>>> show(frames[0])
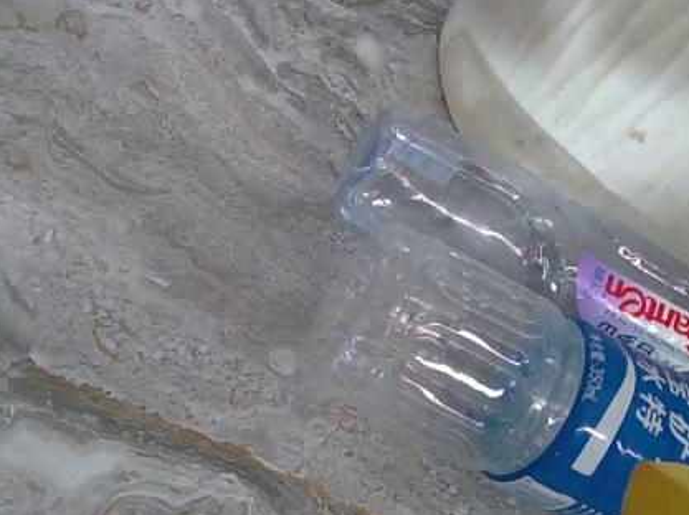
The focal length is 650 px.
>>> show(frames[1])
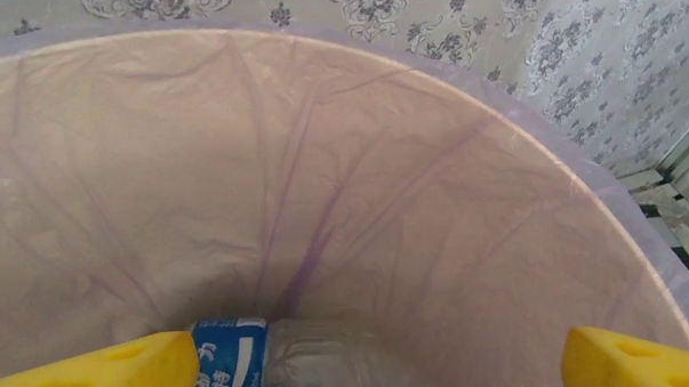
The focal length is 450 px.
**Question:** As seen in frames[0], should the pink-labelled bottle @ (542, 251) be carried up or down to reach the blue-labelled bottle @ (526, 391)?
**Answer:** Down

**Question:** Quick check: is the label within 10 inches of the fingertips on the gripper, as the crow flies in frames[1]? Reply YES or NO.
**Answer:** YES

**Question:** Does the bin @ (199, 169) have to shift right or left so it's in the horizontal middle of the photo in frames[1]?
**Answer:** Right

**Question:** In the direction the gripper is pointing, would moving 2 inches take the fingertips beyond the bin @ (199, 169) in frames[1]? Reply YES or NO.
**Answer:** NO

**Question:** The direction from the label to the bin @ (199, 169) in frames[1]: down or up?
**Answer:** Up

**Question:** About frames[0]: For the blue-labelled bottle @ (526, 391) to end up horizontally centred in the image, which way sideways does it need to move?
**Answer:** Left

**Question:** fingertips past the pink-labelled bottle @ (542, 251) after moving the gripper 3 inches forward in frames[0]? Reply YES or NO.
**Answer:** NO

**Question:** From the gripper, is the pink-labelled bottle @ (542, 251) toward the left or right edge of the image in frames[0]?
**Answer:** Right

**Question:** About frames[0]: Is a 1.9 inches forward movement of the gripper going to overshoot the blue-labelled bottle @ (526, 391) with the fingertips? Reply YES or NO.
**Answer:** NO

